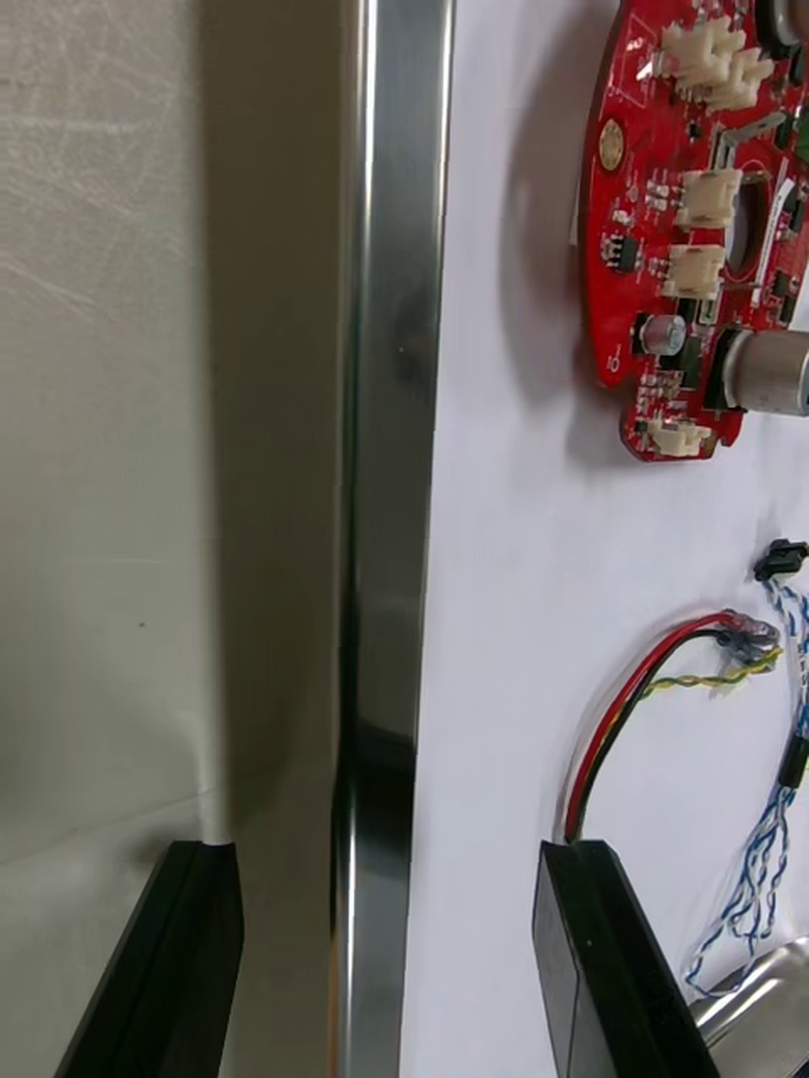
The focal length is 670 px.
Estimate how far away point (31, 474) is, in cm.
8.1
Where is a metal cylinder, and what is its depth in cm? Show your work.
Position in the image: (774, 368)
Edge pixels: (766, 332), (766, 411)
Span in the image = 411 - 332 = 79 px
Real span: about 1.6 cm
Distance = focal length * real span / span in the image = 670 * 1.6 / 79 = 13.6 cm
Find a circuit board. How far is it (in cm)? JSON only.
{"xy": [708, 214], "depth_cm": 12.1}
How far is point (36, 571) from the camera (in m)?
0.084
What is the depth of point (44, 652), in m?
0.088
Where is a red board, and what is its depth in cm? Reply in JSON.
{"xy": [661, 132], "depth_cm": 11.5}
